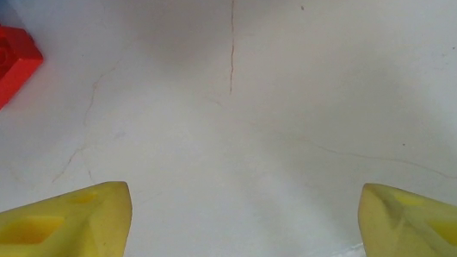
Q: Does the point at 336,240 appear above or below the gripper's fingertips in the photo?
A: below
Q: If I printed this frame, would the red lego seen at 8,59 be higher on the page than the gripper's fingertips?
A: yes
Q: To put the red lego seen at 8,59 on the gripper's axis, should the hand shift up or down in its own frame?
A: down
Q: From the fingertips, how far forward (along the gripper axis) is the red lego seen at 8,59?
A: 14.6 cm
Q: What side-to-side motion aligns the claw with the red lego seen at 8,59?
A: 16.7 cm to the left
